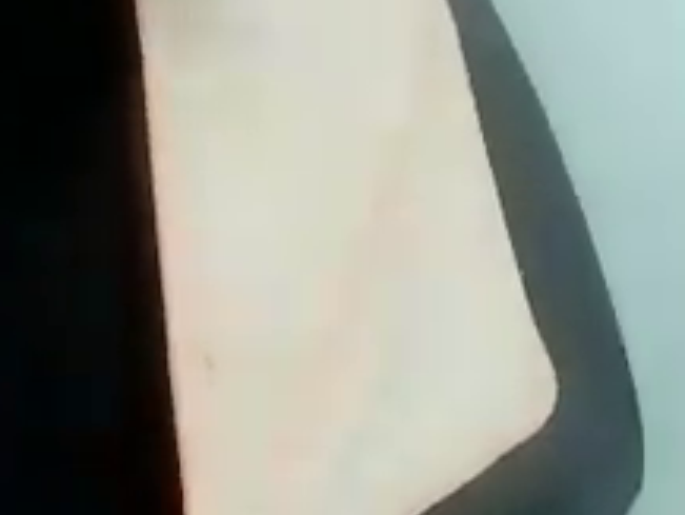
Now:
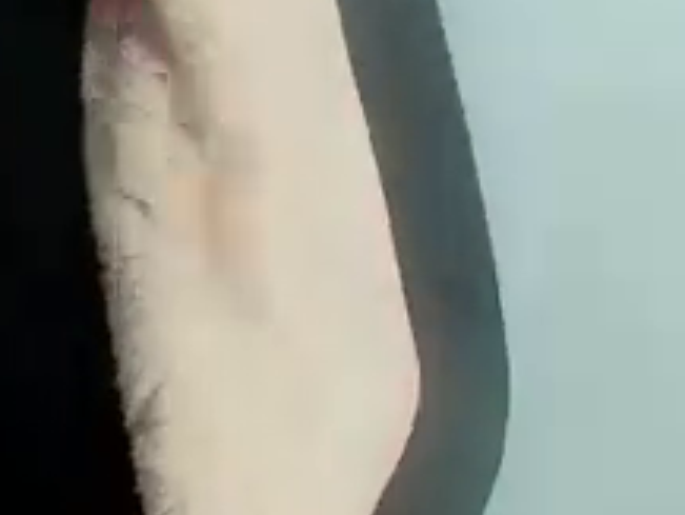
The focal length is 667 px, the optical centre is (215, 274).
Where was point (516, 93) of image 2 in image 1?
[621, 187]
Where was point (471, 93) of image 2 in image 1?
[588, 192]
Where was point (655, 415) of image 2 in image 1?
out of view
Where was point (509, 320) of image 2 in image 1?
[637, 370]
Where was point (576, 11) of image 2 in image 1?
[657, 112]
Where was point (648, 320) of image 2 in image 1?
out of view
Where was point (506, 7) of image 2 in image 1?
[605, 119]
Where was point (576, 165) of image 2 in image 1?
[673, 237]
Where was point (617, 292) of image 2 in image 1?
out of view
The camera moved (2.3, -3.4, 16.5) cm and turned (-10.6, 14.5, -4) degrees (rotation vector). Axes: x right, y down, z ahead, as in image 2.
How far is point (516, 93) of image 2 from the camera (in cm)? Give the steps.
Match in image 1: (621, 187)
Lens distortion: too large to triangulate
Depth by eye: about 50.5 cm
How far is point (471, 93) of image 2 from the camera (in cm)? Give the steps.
Match in image 1: (588, 192)
Lens distortion: too large to triangulate
Depth by eye: about 52.7 cm
